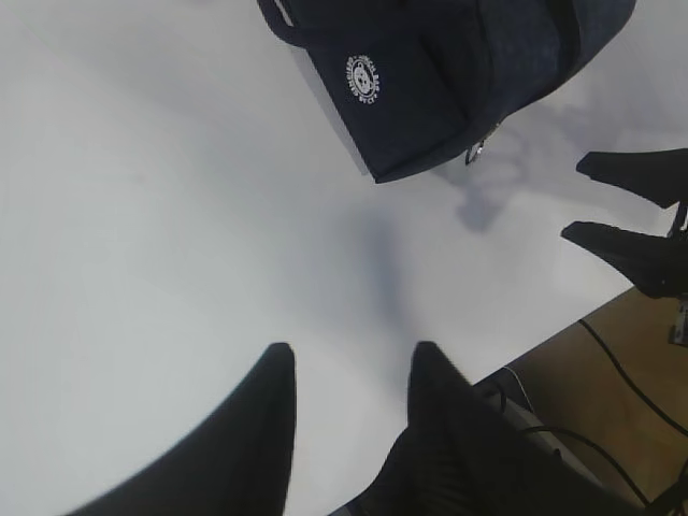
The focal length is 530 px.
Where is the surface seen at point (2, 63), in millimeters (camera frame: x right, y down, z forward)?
(-261, -135, 407)

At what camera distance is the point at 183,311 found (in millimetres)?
417

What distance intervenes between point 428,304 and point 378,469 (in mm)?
140

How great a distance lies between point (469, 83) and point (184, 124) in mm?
241

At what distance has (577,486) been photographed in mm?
68

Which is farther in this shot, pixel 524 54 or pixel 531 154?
pixel 531 154

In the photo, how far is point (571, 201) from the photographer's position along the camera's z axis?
1.600 feet

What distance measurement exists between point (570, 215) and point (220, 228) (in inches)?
12.30

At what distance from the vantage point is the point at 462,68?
0.947 ft

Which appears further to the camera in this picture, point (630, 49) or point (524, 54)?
point (630, 49)

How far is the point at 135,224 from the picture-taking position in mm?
416

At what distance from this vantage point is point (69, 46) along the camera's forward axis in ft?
1.368

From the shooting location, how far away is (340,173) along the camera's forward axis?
0.449m

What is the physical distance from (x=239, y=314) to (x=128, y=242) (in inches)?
4.02

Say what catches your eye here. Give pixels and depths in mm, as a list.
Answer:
- bag (462, 75): 292 mm

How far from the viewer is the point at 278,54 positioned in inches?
17.61

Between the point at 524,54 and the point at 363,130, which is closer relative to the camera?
the point at 524,54

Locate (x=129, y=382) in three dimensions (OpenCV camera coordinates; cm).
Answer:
(-16.3, 10.8, 40.5)
